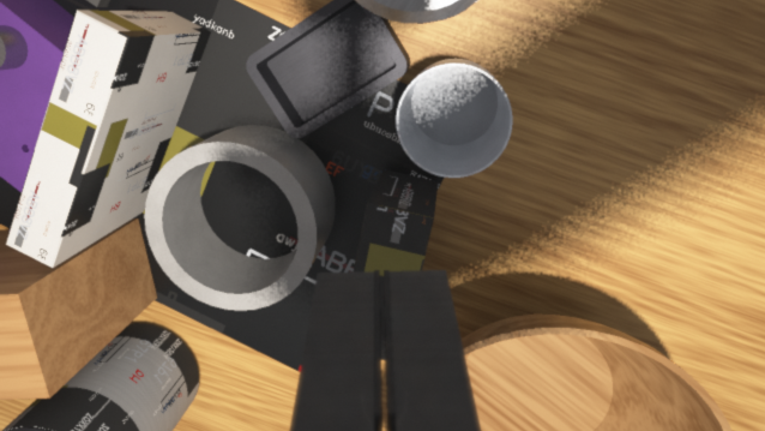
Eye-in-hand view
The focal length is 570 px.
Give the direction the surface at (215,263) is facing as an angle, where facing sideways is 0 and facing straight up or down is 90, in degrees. 0 deg
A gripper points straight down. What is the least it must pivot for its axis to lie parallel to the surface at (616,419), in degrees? 33 deg
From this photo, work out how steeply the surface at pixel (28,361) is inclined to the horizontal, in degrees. 0 deg
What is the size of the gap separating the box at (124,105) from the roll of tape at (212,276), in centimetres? 1.7 cm
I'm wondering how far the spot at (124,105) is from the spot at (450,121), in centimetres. 16.9 cm
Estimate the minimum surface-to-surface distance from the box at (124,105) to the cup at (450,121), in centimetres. 11.9 cm
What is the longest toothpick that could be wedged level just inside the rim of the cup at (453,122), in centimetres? 5.1 cm
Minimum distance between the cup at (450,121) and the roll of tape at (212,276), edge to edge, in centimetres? 5.9 cm
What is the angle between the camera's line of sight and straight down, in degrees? 21 deg
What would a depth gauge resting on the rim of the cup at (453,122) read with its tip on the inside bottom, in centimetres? 5.8 cm
